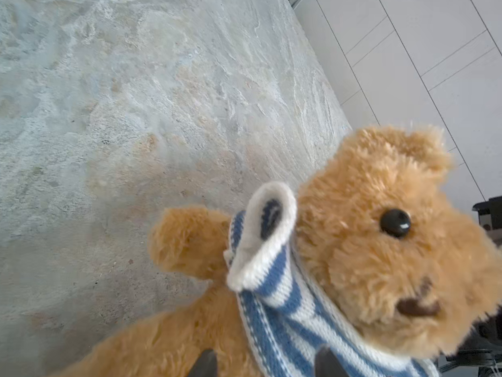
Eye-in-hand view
<question>The blue-and-white striped knit shirt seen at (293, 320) closer than 10 millimetres to the fingertips? Write 1 for yes and 0 for no.</question>
<answer>0</answer>
